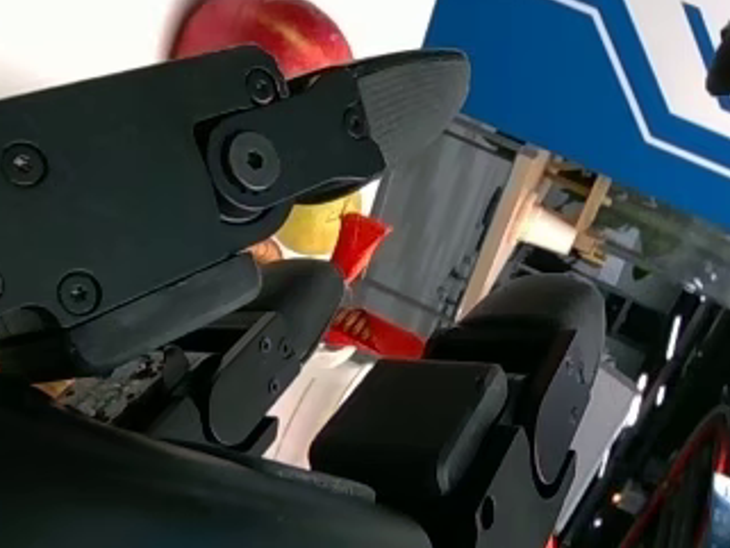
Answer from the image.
Query: Distance between the surface at column 678, row 21 and the surface at column 508, row 21 please
I need it in m. Digits only.
Result: 0.20
Query: Which is farther out, the surface at column 708, row 346 or the surface at column 571, row 144?
Result: surface at column 708, row 346
Query: Determine the distance from the surface at column 669, row 360 to the surface at column 708, row 346. I need it in m. Digits only.
Result: 0.20
Query: Does the surface at column 556, row 57 or the surface at column 672, row 353 sit farther from the camera?
Result: surface at column 672, row 353
Query: How far is the surface at column 672, row 353 from the surface at column 571, row 144? I need it in m. Digits only.
Result: 3.46
Query: In this image, which is closer: the surface at column 669, row 360 or the surface at column 678, row 21?
Result: surface at column 678, row 21
Query: distance from camera to the surface at column 508, row 21? I need it in m. Digits only.
Result: 1.05
